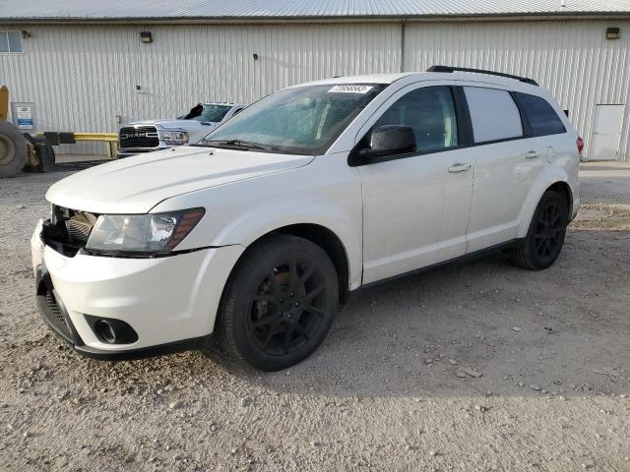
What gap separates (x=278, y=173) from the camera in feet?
9.78

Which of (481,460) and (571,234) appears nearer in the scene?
(481,460)

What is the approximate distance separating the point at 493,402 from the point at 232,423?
1.39 metres

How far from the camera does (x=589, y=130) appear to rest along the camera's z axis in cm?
1753

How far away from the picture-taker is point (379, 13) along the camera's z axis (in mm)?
17031

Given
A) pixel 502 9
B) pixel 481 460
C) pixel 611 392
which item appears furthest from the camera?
pixel 502 9

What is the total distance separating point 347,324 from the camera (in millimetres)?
3783

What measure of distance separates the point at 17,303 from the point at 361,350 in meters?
2.77

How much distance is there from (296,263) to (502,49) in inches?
651

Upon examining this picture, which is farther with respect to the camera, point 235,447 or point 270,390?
point 270,390

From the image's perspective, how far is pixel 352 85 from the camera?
3857 mm

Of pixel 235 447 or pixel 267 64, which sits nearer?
pixel 235 447

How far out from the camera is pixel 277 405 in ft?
9.12

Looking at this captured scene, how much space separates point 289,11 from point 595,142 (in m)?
11.4

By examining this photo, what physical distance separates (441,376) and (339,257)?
3.10 feet

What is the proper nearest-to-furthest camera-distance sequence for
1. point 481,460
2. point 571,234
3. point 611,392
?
point 481,460
point 611,392
point 571,234

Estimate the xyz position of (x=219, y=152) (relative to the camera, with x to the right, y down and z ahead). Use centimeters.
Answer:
(-65, -56, 353)

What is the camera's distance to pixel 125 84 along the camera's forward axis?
18.7 metres

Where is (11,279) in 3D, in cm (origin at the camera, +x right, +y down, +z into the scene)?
(-274, 39, 469)

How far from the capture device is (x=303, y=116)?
3.74 m

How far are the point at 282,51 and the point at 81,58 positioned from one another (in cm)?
733

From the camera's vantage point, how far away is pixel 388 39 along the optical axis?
17.3 meters

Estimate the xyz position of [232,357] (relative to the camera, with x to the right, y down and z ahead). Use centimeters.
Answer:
(-47, 69, 296)
